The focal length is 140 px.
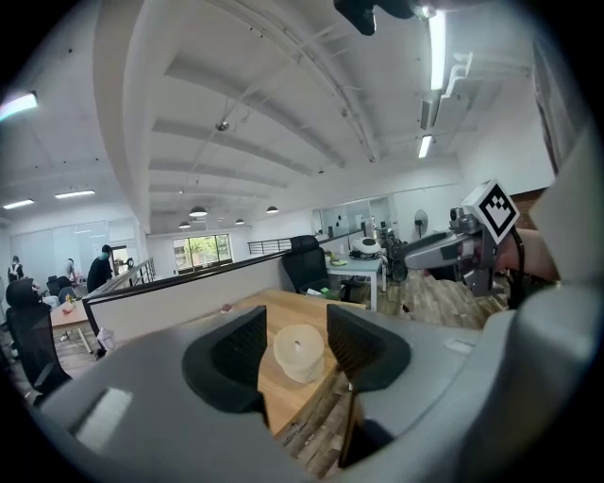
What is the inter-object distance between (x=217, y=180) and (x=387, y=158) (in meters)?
6.380

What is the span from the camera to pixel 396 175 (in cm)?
417.0

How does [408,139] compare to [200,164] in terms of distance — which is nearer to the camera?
[408,139]

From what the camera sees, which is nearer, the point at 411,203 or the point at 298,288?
the point at 298,288

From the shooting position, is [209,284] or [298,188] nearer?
[209,284]

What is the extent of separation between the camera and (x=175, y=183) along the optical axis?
13.055ft

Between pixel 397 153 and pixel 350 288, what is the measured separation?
17.632ft

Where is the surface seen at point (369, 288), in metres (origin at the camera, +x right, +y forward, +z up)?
(1.382, 2.450, -0.948)

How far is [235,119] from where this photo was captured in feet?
7.803

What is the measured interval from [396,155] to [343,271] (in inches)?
205.55

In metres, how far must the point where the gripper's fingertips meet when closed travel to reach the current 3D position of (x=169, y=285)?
0.944

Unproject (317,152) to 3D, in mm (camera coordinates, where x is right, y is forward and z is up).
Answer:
(711, 4396, 2953)

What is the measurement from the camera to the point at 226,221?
6.143 m

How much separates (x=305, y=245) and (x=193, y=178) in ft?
16.596

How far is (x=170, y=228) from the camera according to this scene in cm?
512.6

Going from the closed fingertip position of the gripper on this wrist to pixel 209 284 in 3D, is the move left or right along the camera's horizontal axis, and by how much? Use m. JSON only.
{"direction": "left", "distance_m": 0.584}

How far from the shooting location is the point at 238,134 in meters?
2.947

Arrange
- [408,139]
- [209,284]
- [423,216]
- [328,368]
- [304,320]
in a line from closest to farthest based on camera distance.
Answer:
[328,368]
[304,320]
[209,284]
[408,139]
[423,216]

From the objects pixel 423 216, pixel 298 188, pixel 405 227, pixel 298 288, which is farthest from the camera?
pixel 298 188

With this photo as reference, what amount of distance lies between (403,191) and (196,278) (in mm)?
5773

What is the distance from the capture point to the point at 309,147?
4.064 m

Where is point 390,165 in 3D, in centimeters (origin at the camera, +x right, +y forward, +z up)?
(335.7, 423.8, 263.0)

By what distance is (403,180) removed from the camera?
4055mm

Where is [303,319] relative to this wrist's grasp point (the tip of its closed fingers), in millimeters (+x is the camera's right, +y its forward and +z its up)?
(26, 561, -362)

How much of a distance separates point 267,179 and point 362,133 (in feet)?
13.924

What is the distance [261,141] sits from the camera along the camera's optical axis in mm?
3428

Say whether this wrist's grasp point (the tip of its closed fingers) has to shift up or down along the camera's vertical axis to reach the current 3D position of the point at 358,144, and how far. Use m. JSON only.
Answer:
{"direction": "up", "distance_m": 3.011}
